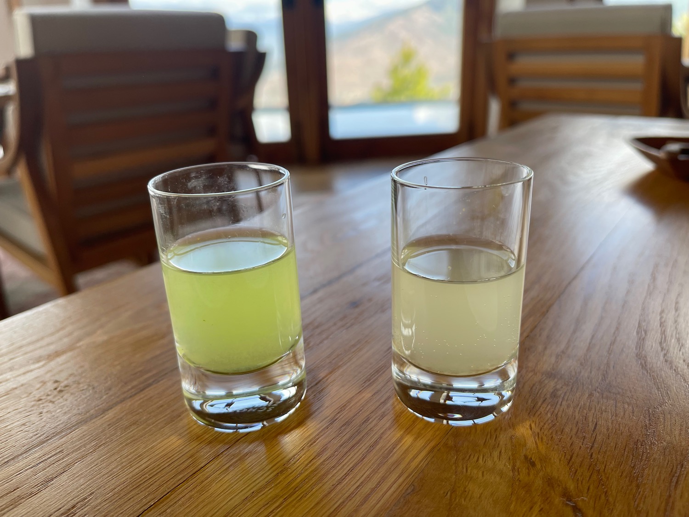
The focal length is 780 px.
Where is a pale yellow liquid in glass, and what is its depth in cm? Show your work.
Location: (457, 305)
Edges: (448, 236), (465, 374)
Apparent span = √((465 - 448)² + (374 - 236)²) = 139 px
Actual span ≈ 4.4 cm
Depth = focal length × actual span / apparent span = 780 × 4.4 / 139 = 24.7 cm
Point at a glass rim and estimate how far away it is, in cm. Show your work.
Location: (224, 193)
Edges: (147, 186), (289, 173)
Apparent span = √((289 - 147)² + (186 - 173)²) = 143 px
Actual span ≈ 4.6 cm
Depth = focal length × actual span / apparent span = 780 × 4.6 / 143 = 25.1 cm
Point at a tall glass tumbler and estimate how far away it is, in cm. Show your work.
Location: (458, 286)
Edges: (454, 424), (462, 158)
Apparent span = √((462 - 454)² + (424 - 158)²) = 266 px
Actual span ≈ 8.5 cm
Depth = focal length × actual span / apparent span = 780 × 8.5 / 266 = 24.9 cm
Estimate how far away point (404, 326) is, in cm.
25.2
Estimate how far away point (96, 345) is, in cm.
29.1
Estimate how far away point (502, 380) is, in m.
0.251
